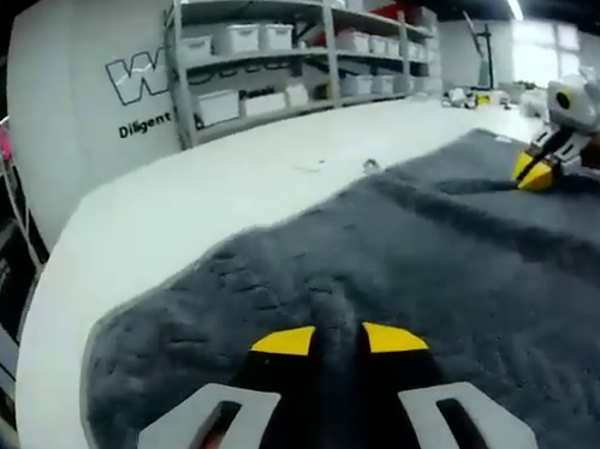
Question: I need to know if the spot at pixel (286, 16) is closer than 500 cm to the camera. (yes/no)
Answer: yes

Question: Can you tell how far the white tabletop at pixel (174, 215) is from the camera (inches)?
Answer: 12.3 in

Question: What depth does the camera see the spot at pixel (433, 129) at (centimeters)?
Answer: 51.2 cm

